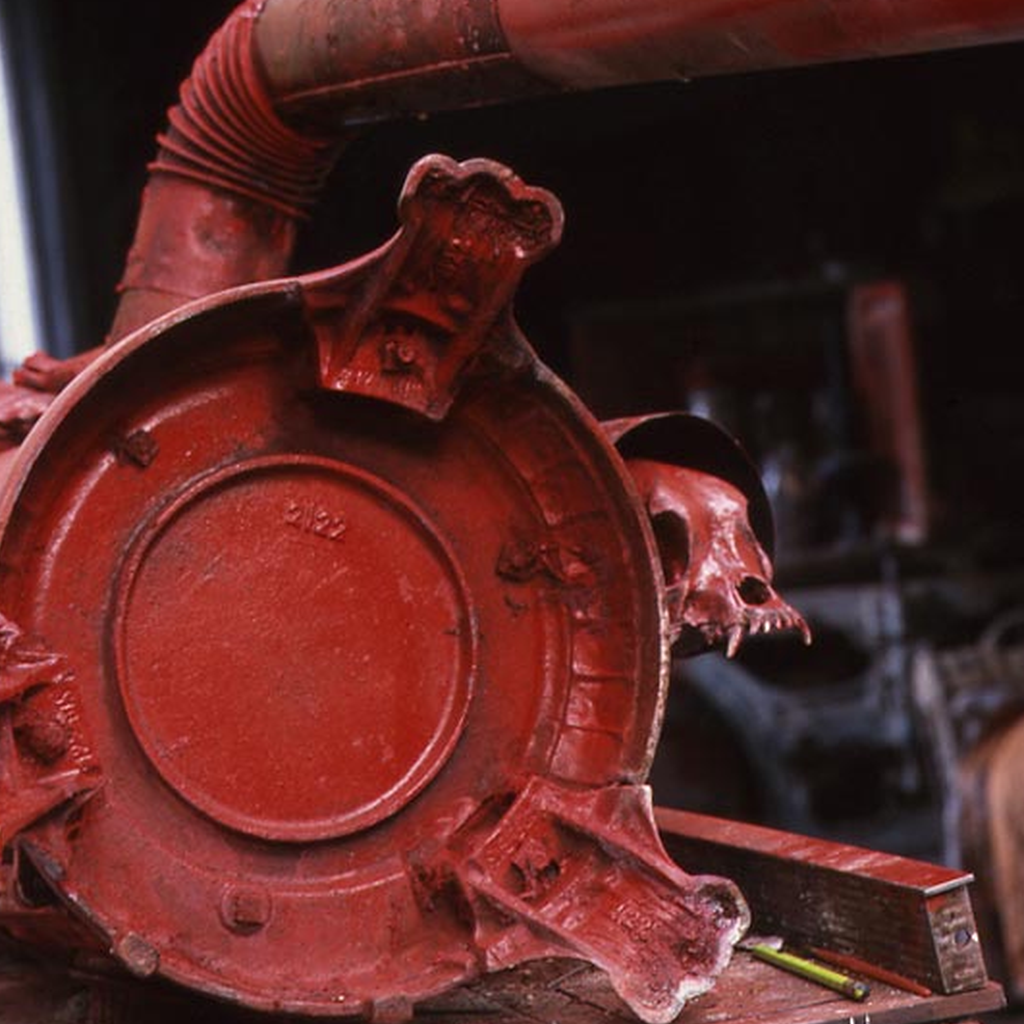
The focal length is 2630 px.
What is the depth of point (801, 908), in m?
2.369
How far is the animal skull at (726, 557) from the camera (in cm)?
244.5
